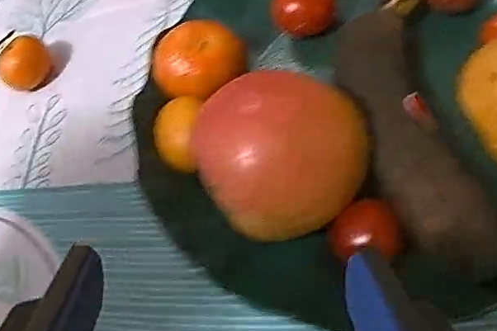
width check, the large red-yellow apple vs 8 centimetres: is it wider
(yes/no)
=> no
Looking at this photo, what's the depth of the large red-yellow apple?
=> 17.2 centimetres
